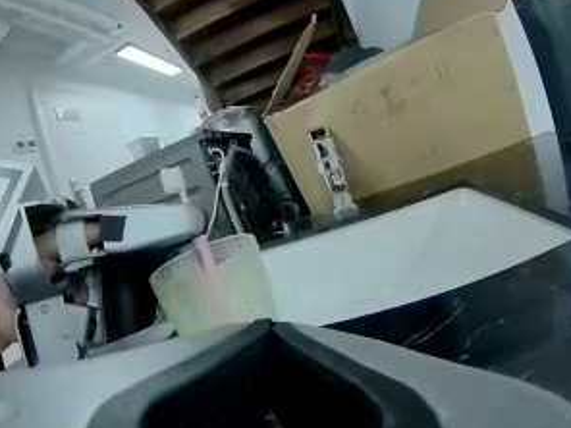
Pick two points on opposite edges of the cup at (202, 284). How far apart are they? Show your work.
Actual size ≈ 6.8 cm
Edges: (157, 295), (265, 270)
Size in pixels = √((265 - 157)² + (295 - 270)²) = 111 px
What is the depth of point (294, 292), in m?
0.316
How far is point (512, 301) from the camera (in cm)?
15.6
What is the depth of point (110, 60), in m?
3.082
